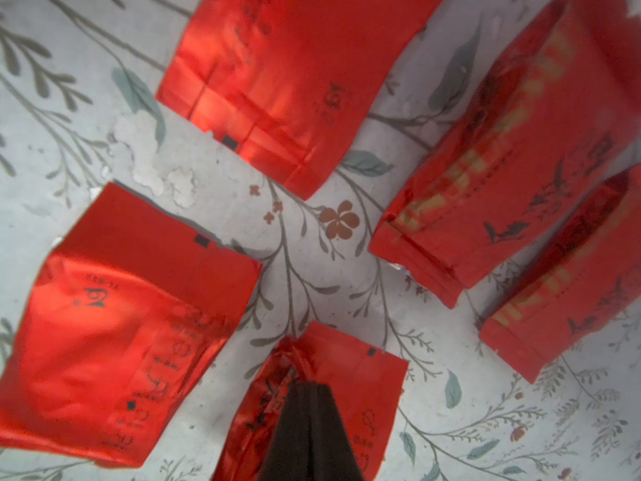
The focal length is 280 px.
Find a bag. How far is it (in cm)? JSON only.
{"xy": [139, 297], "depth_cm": 8.4}
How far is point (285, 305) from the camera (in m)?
0.114
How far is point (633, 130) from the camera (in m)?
0.094
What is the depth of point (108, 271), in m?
0.080
